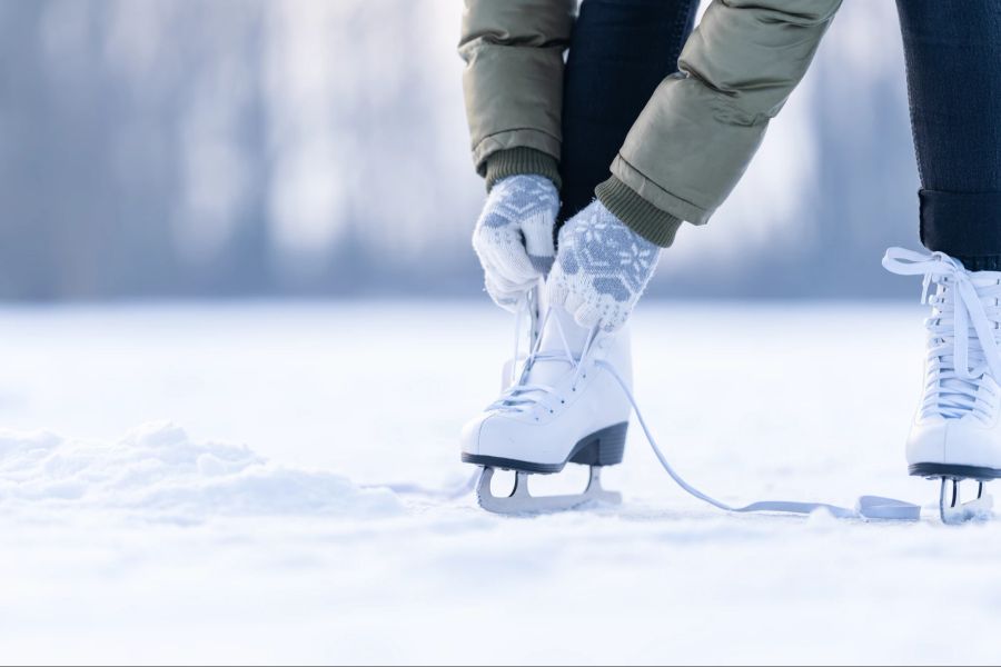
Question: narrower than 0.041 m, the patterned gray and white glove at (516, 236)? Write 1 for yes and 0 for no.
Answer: 0

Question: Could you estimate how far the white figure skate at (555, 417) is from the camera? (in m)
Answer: 1.86 m

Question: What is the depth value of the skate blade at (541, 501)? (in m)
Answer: 1.87 m

